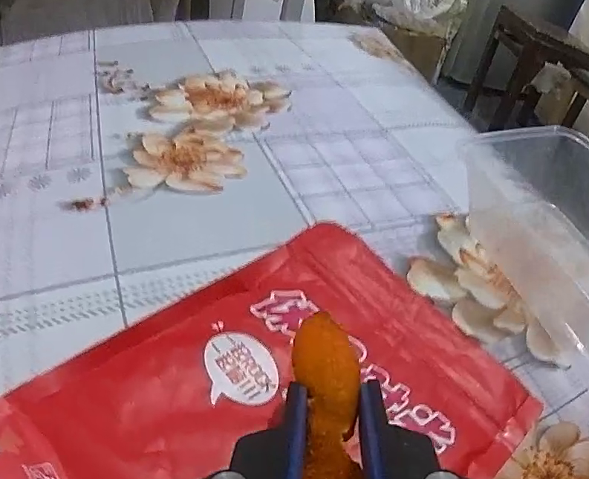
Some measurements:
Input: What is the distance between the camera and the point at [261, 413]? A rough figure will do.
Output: Maybe 0.16 m.
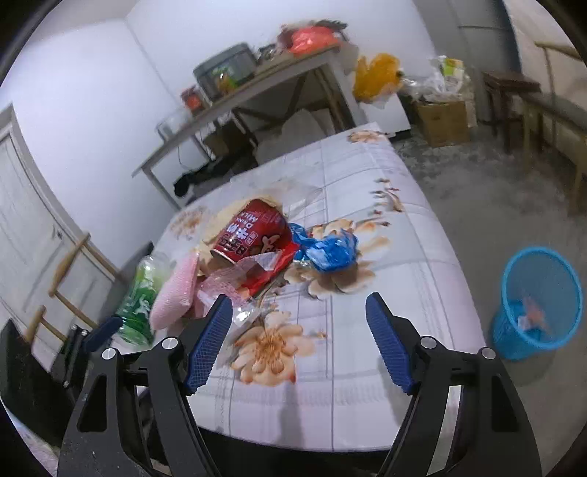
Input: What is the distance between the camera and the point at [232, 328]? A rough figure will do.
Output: Maybe 0.24 m.
